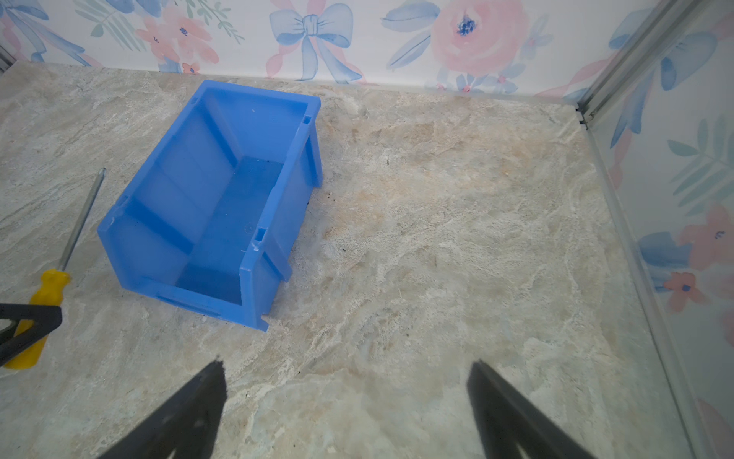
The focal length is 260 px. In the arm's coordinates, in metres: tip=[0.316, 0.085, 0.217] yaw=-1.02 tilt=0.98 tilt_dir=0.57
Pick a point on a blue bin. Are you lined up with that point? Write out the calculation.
Blue bin: at (197, 231)
Spot straight below the gripper: (358, 382)
Offset right in the picture ≈ -0.216 m
Offset up in the picture ≈ 0.162 m
Picture right, in the arm's axes = (cos(yaw), sin(yaw)) = (cos(-1.02), sin(-1.02)) = (0.523, -0.852)
Picture up, in the arm's axes = (-sin(yaw), cos(yaw)) = (0.852, 0.523)
Move = offset right × picture right + offset up × picture up = -0.216 × (0.523, -0.852) + 0.162 × (0.852, 0.523) = (0.025, 0.269) m
Goal = tip + move = (0.316, 0.085) + (0.025, 0.269) = (0.341, 0.354) m
Length of the move = √(0.025² + 0.269²) = 0.270 m
Lined up (within 0.02 m)? 0.270 ≥ 0.02, so no
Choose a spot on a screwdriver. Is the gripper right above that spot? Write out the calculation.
Screwdriver: at (54, 279)
Spot straight below the gripper: (358, 382)
Offset right in the picture ≈ -0.248 m
Offset up in the picture ≈ 0.064 m
Picture right, in the arm's axes = (cos(yaw), sin(yaw)) = (cos(-1.02), sin(-1.02)) = (0.523, -0.852)
Picture up, in the arm's axes = (-sin(yaw), cos(yaw)) = (0.852, 0.523)
Move = offset right × picture right + offset up × picture up = -0.248 × (0.523, -0.852) + 0.064 × (0.852, 0.523) = (-0.075, 0.245) m
Goal = tip + move = (0.316, 0.085) + (-0.075, 0.245) = (0.241, 0.330) m
Length of the move = √((-0.075)² + 0.245²) = 0.256 m
Lined up (within 0.02 m)? 0.256 ≥ 0.02, so no
